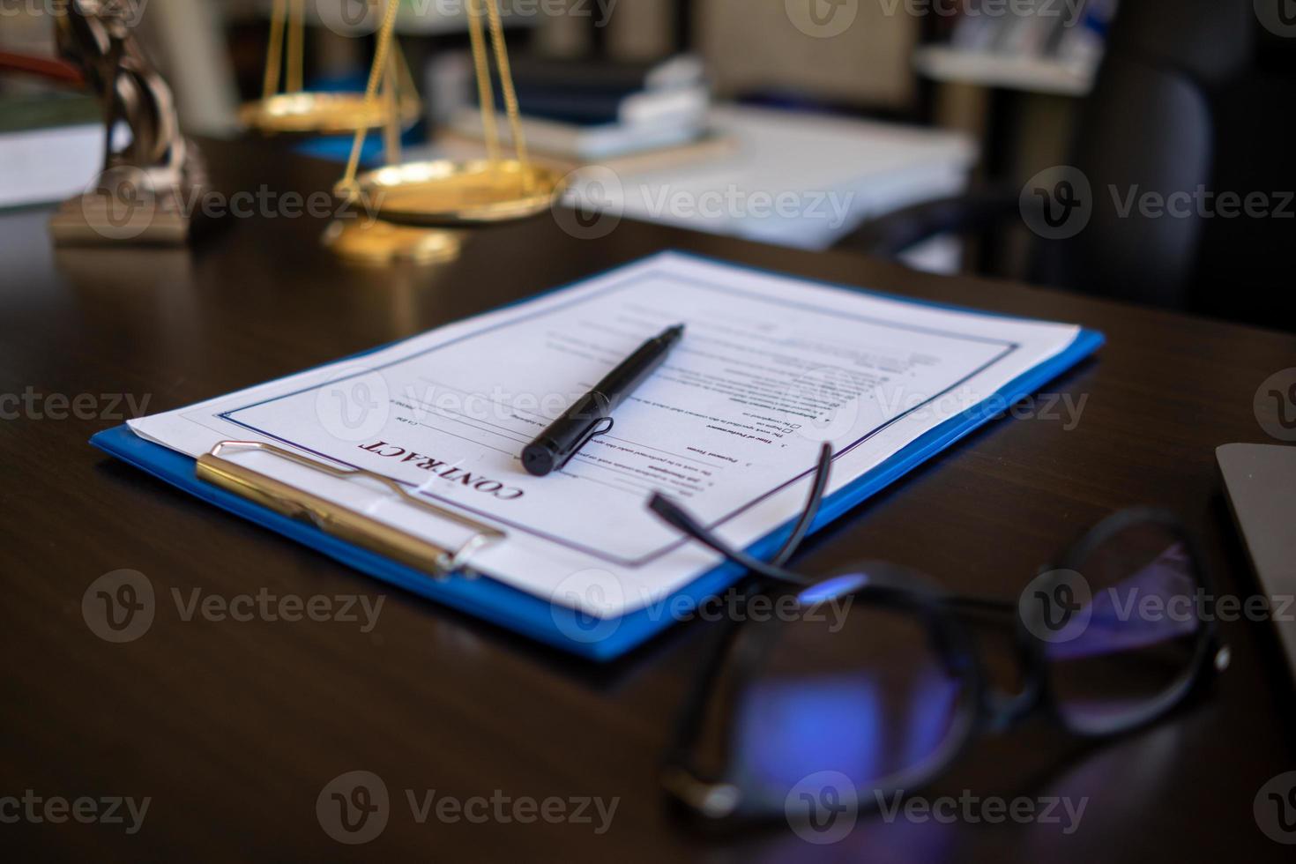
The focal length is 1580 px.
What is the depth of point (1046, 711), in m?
0.393
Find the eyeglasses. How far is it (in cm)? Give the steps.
Pixel: (926, 666)
Endpoints: (677, 728), (1210, 592)
Apparent size = sqrt((1210 - 677)**2 + (728 - 592)**2) = 550 px
Real size ~ 13.8 cm
Depth = focal length * real size / apparent size = 1580 * 13.8 / 550 = 39.6 cm
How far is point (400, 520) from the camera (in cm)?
47.0
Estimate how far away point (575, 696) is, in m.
0.416
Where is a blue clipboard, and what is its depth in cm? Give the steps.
Pixel: (564, 618)
Endpoints: (97, 447), (1100, 338)
Apparent size = sqrt((1100 - 97)**2 + (447 - 338)**2) = 1009 px
Real size ~ 29.2 cm
Depth = focal length * real size / apparent size = 1580 * 29.2 / 1009 = 45.7 cm
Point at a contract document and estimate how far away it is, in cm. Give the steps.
Pixel: (655, 441)
Endpoints: (143, 434), (1076, 337)
Apparent size = sqrt((1076 - 143)**2 + (434 - 337)**2) = 938 px
Real size ~ 32.4 cm
Depth = focal length * real size / apparent size = 1580 * 32.4 / 938 = 54.6 cm
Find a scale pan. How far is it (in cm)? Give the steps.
Pixel: (458, 190)
Endpoints: (341, 193), (562, 188)
Apparent size = sqrt((562 - 341)**2 + (193 - 188)**2) = 221 px
Real size ~ 10.2 cm
Depth = focal length * real size / apparent size = 1580 * 10.2 / 221 = 72.9 cm
